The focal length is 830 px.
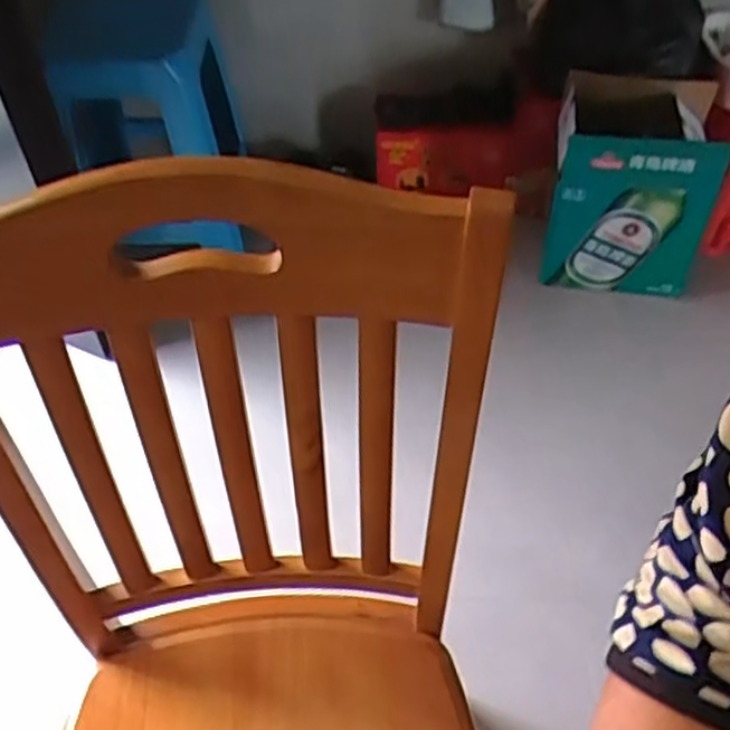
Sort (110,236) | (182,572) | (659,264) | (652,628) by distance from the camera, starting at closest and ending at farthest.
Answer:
(652,628)
(110,236)
(182,572)
(659,264)

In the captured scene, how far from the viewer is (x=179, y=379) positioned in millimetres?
629

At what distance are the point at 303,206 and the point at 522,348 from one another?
112.2 centimetres

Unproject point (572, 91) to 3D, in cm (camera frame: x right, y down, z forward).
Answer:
(37.7, -49.7, 149.6)

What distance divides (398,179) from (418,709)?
127.3 centimetres

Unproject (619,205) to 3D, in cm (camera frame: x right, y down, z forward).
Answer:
(47.6, -29.9, 153.9)

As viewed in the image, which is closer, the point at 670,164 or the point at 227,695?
the point at 227,695

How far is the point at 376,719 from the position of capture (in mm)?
761

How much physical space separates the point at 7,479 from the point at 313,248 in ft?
1.01

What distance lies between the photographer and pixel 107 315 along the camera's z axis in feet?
1.88

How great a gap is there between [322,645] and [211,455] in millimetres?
237

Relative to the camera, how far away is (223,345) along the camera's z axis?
24.04 inches

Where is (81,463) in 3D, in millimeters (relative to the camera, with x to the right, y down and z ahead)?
(-230, 80, 670)

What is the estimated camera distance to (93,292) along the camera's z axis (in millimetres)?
551

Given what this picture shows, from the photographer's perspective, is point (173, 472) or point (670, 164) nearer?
point (173, 472)

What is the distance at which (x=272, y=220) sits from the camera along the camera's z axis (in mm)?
532

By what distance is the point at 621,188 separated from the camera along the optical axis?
1512mm

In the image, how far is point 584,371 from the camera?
1636 mm

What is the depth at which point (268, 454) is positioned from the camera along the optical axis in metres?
0.72

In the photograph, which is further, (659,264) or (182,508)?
(659,264)

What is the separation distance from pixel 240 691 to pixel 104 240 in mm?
456

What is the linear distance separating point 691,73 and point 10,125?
1218 mm

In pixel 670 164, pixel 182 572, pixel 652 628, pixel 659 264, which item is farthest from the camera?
pixel 659 264
